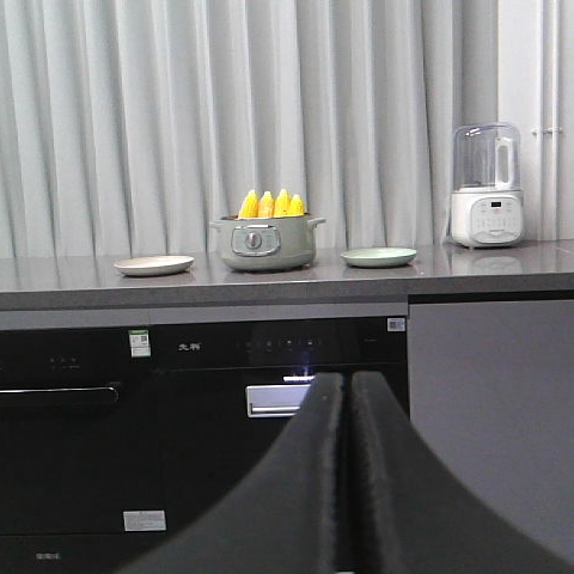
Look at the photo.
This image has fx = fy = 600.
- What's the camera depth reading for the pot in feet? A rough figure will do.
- ~5 feet.
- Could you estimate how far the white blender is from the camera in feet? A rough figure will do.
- ~6 feet.
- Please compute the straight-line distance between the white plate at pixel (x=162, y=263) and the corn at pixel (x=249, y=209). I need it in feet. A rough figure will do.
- ~1 foot.
